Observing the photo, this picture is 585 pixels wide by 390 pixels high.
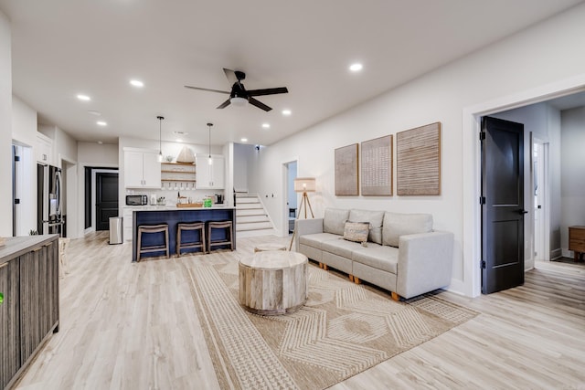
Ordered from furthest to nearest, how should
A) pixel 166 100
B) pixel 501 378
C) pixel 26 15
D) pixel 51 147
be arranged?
1. pixel 51 147
2. pixel 166 100
3. pixel 26 15
4. pixel 501 378

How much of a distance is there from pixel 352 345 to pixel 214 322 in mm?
1276

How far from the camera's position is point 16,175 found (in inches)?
177

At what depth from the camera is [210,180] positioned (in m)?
7.78

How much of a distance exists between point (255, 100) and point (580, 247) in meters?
5.86

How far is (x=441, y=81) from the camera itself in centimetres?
325

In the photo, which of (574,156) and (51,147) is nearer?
(574,156)

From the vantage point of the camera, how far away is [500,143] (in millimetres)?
3109

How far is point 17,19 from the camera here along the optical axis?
2.34 metres

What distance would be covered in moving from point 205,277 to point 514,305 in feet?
12.5

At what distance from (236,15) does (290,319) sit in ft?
9.55

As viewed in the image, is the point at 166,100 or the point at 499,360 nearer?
the point at 499,360

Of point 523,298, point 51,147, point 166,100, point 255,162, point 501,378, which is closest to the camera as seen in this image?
point 501,378

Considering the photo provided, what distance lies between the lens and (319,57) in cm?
306

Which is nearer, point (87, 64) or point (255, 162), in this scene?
point (87, 64)

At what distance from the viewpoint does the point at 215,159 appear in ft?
25.8

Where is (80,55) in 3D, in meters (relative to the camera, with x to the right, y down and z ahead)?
(-2.48, -1.64, 2.96)

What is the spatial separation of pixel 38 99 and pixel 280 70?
13.8 feet

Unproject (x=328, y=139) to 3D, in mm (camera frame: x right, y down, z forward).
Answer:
(772, -1192, 5402)

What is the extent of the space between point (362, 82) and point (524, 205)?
2.86 meters

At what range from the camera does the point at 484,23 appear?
2.43 m

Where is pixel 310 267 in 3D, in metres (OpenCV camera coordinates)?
(0.30, 1.20, 4.20)

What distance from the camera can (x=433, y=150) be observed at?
10.8 feet
